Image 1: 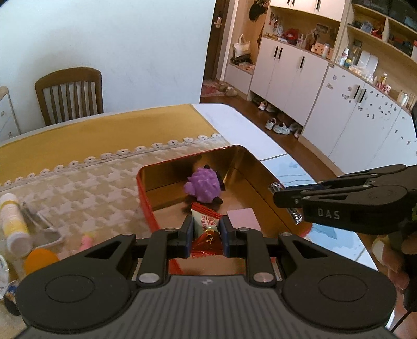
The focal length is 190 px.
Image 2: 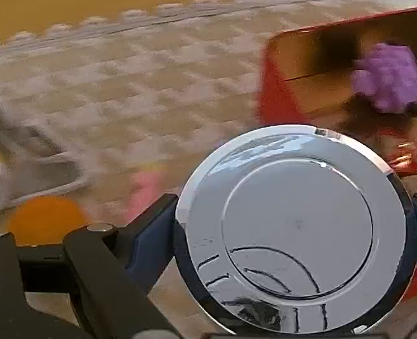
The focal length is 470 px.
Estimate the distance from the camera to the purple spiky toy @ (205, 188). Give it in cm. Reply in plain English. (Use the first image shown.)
It's roughly 26.3 cm from the lens.
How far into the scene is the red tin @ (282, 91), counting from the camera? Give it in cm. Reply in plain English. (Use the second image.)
I'd say 28.3 cm.
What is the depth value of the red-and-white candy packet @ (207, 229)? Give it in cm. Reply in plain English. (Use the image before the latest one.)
It's roughly 13.5 cm from the lens.
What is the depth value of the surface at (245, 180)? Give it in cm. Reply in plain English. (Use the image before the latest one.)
About 33.7 cm from the camera.
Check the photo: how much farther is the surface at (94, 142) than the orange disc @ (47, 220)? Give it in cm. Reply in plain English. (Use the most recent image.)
Around 8.8 cm, I think.
